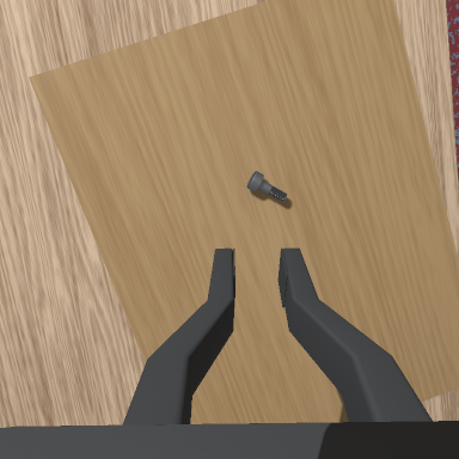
Estimate depth: point (29,24).
Options: 0.541 m | 0.285 m
0.285 m
Is the bolt within a radius of 0.32 m around the gripper fingertips?
Options: No | Yes
Yes
fingertips—point (36,265) distance?
Options: 0.146 m | 0.098 m | 0.217 m | 0.323 m
0.217 m
Left or right: which way must the jaws travel to line up with point (29,24)?
Options: right | left
left
